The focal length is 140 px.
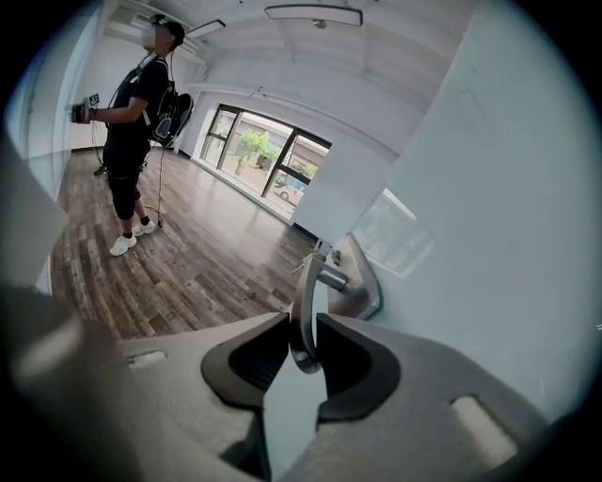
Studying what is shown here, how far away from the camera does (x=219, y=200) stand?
2.280 meters

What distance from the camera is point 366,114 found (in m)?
1.795

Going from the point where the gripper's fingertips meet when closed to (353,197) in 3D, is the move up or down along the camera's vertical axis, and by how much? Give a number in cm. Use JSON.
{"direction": "up", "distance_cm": 83.4}

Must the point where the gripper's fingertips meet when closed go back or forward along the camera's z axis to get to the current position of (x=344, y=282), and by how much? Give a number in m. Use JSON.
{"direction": "forward", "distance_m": 0.039}

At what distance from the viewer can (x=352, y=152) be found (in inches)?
85.31

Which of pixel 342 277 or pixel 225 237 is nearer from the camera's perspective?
pixel 342 277

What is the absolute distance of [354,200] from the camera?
2.373 meters

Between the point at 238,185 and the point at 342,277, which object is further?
the point at 238,185

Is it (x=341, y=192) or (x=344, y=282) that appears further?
(x=341, y=192)

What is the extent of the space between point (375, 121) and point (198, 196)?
10.504 ft

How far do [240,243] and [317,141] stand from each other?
236.0 cm

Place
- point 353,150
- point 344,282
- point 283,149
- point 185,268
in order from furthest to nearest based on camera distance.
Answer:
point 283,149 > point 353,150 > point 185,268 > point 344,282

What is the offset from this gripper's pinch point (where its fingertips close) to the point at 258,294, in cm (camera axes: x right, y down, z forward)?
(-41.4, 44.4, 117.5)

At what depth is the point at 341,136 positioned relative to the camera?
2158 mm

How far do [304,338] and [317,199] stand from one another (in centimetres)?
269.3

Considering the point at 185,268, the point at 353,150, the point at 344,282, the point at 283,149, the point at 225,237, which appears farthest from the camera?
the point at 283,149

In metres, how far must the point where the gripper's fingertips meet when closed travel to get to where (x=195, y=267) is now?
1.428

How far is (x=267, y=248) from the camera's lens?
1934 millimetres

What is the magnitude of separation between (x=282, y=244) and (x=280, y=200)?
4.410 feet

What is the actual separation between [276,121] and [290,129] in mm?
420

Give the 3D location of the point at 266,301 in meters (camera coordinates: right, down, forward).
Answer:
(-0.337, 0.561, 1.264)

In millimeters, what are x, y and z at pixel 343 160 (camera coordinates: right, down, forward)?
(723, -1429, 2262)

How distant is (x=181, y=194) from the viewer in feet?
6.001

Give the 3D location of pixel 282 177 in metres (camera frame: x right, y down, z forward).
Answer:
(-0.436, -1.414, 2.964)

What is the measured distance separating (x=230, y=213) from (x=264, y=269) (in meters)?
1.220

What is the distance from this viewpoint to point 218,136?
302.0cm

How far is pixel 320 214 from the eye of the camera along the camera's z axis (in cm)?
267.7
